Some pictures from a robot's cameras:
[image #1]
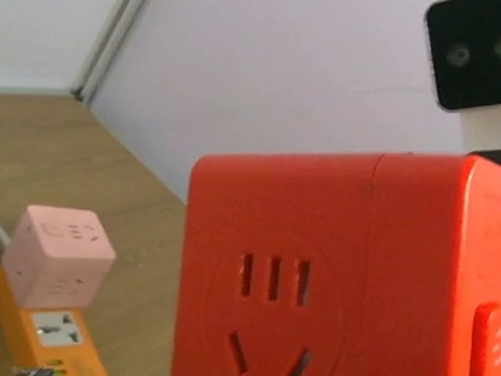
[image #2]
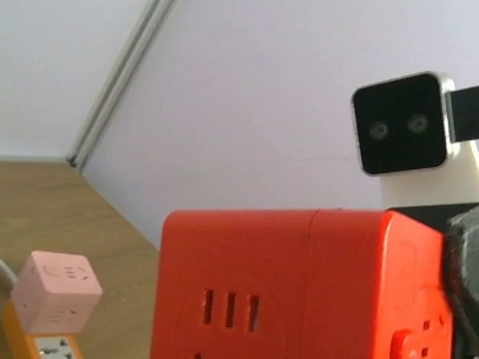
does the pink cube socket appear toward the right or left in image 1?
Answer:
Left.
